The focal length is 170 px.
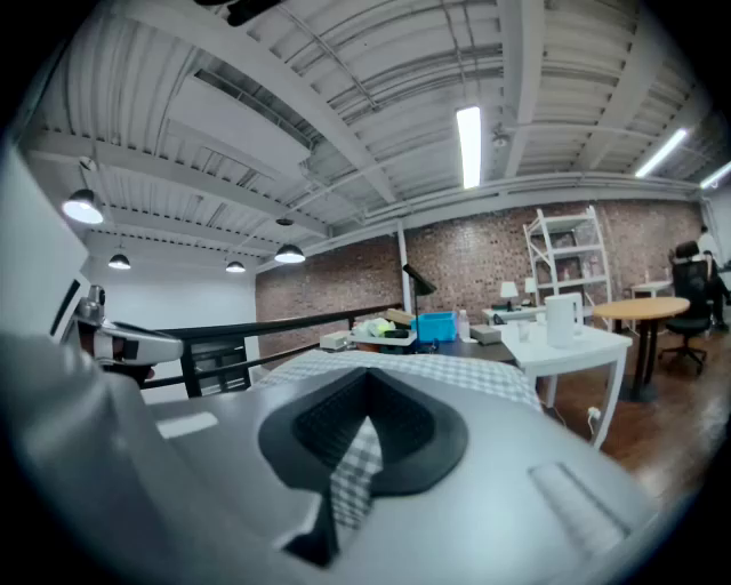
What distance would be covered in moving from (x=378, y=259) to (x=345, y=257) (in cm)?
85.8

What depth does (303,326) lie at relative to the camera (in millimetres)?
1203

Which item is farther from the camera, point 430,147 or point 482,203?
point 482,203

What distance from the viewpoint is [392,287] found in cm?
330.0

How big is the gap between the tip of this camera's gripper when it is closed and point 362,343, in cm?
91.9

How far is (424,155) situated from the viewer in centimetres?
203.8

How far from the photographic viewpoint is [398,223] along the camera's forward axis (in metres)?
3.159

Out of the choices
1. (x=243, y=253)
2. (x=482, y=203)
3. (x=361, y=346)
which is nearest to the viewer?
(x=361, y=346)

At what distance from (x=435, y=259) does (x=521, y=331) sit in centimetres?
231.2

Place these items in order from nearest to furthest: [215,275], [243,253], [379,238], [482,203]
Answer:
[482,203], [379,238], [215,275], [243,253]

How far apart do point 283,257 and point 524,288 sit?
4007 millimetres

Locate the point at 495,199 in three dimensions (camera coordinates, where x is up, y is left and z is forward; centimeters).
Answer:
(146.1, -217.8, 237.7)

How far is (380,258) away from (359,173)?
5.971 ft

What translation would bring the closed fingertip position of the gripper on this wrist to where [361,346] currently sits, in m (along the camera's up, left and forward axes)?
(-0.311, 0.030, 0.870)

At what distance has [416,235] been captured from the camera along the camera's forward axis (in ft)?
10.240

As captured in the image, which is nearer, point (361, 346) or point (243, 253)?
point (361, 346)

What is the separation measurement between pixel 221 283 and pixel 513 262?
7.641 meters

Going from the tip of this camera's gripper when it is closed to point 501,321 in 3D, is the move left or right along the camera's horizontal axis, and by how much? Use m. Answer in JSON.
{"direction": "right", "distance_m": 1.519}

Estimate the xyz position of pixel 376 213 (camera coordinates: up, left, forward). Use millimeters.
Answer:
(1299, -155, 2988)

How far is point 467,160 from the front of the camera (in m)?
1.411

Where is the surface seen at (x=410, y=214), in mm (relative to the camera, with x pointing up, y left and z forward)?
(1367, -830, 3154)

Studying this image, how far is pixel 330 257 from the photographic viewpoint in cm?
415.5

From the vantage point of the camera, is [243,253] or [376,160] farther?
[243,253]

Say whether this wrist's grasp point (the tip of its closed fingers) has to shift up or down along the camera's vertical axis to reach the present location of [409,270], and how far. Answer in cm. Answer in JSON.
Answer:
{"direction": "up", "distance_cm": 13.1}

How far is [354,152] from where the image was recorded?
168.9 centimetres

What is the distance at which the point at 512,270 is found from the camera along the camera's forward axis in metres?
2.261

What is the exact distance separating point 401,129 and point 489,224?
203.0 centimetres
